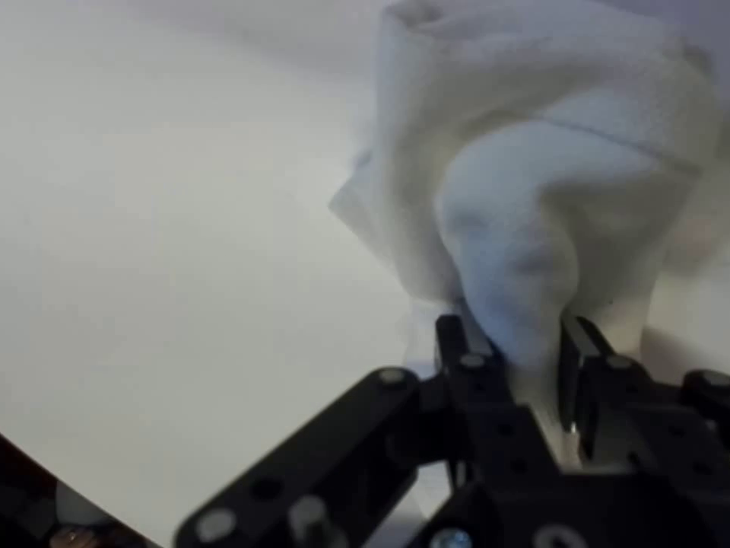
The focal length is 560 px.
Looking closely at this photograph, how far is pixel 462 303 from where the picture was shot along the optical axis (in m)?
0.173

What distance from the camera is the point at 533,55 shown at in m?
0.135

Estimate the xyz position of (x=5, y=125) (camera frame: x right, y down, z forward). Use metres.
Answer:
(-0.123, -0.051, 0.202)

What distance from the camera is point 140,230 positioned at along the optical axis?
0.220m

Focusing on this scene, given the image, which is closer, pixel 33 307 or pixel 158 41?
pixel 158 41

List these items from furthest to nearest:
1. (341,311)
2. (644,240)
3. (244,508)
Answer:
(341,311)
(644,240)
(244,508)

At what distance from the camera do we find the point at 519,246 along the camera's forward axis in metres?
0.138

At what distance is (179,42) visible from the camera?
165mm

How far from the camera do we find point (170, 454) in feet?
1.111

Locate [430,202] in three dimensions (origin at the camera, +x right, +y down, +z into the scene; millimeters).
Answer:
(19, -21, 161)

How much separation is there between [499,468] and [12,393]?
0.330m

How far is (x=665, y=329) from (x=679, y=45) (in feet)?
0.333

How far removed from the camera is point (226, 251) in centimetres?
21.6

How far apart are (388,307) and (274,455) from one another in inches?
4.83

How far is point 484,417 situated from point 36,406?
1.049 feet

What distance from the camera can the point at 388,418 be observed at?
0.107 m

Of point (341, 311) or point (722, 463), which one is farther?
point (341, 311)

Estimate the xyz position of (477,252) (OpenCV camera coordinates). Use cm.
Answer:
(3.0, -0.6, 14.5)

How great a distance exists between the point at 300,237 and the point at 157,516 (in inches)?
11.74

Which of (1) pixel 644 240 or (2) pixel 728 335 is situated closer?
(1) pixel 644 240

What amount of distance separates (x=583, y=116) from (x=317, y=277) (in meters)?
0.114

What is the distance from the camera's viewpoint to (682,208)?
149 millimetres

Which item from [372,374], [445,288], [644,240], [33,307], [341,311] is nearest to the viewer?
[372,374]
